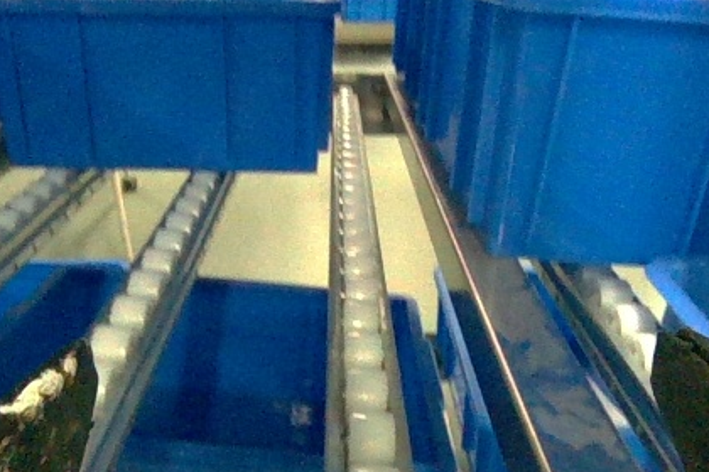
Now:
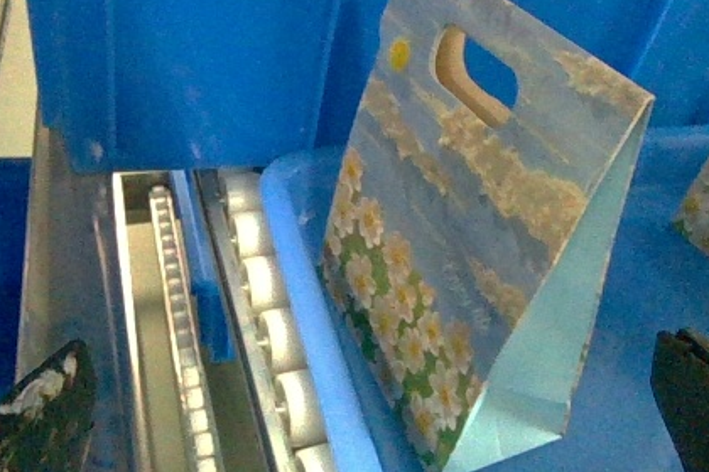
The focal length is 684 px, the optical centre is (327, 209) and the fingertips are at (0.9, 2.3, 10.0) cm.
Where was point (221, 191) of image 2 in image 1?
[594, 290]
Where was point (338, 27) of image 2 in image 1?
out of view
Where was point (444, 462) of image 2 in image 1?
out of view
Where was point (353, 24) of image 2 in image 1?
out of view
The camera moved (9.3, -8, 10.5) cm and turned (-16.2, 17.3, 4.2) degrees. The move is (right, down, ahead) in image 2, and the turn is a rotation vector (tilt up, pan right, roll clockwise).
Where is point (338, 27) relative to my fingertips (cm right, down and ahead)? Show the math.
In image 1: out of view, so can't triangulate
Depth: about 32.2 cm
Right of the camera = (x - centre x) * depth / focal length = (338 - 327) * 32.2 / 684 = 0.5 cm
Down from the camera = (y - centre y) * depth / focal length = (27 - 209) * 32.2 / 684 = -8.6 cm
From the fingertips = (right, down, depth) - fingertips = (0.5, -8.6, 32.2) - (0.9, 2.3, 10.0) = (-0.4, -10.9, 22.2) cm
Between the fingers? no
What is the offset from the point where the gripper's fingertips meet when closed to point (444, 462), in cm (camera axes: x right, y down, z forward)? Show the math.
In image 1: out of view, so can't triangulate
Depth: about 23.8 cm
Right of the camera = (x - centre x) * depth / focal length = (444 - 327) * 23.8 / 684 = 4.1 cm
Down from the camera = (y - centre y) * depth / focal length = (462 - 209) * 23.8 / 684 = 8.8 cm
From the fingertips = (right, down, depth) - fingertips = (4.1, 8.8, 23.8) - (0.9, 2.3, 10.0) = (3.2, 6.5, 13.8) cm
Between the fingers? no
